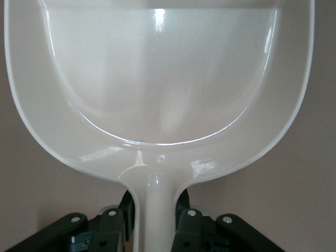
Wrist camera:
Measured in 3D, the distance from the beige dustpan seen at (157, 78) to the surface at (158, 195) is 4.4 inches.
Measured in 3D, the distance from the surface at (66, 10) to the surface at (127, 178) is 6.5 inches.
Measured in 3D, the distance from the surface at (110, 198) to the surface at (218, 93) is 7.8 inches.
